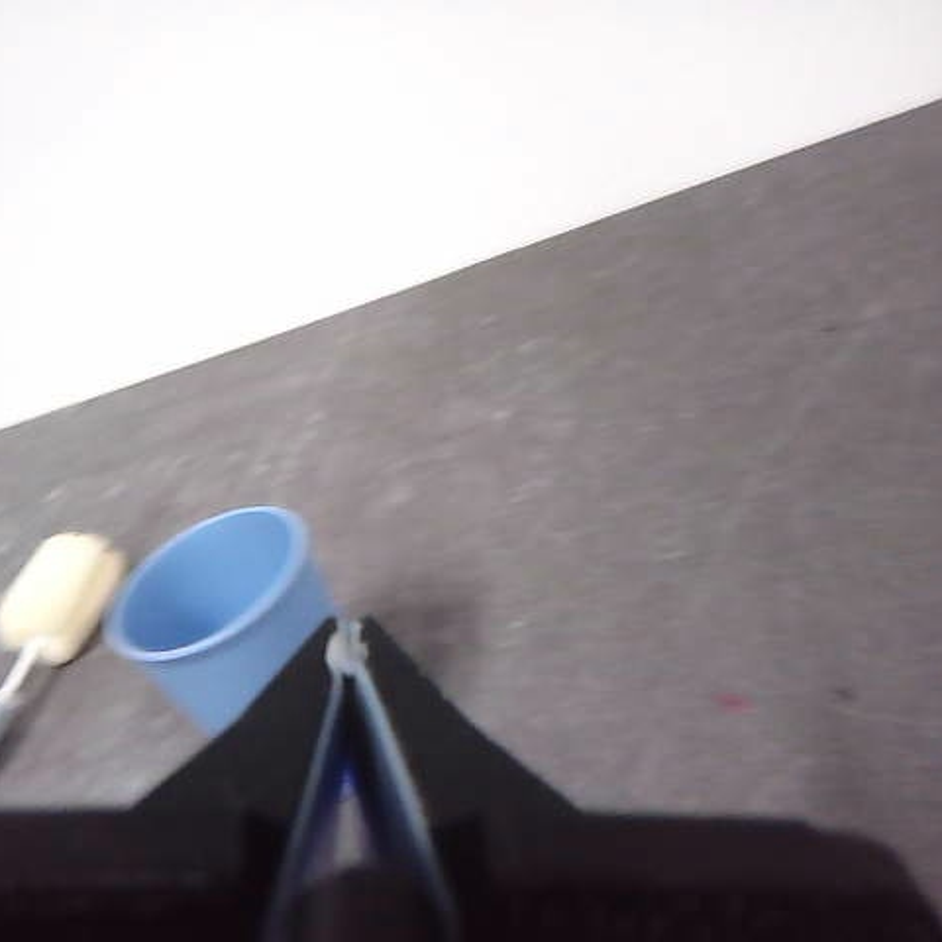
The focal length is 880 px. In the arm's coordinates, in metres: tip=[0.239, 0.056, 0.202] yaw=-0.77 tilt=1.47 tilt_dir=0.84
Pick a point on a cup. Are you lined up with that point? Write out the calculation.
Cup: at (226, 599)
Going straight down, the gripper lands: below the picture
Gap right in the picture ≈ -0.100 m
Gap up in the picture ≈ 0.204 m
Picture right, in the arm's axes = (cos(yaw), sin(yaw)) = (cos(-0.77), sin(-0.77)) = (0.718, -0.696)
Picture up, in the arm's axes = (-sin(yaw), cos(yaw)) = (0.696, 0.718)
Move = gap right × picture right + gap up × picture up = -0.100 × (0.718, -0.696) + 0.204 × (0.696, 0.718) = (0.070, 0.216) m
Target = tip + move = (0.239, 0.056) + (0.070, 0.216) = (0.309, 0.272) m
Length of the move = √(0.070² + 0.216²) = 0.227 m
Lined up (within 0.02 m)? 0.227 ≥ 0.02, so no
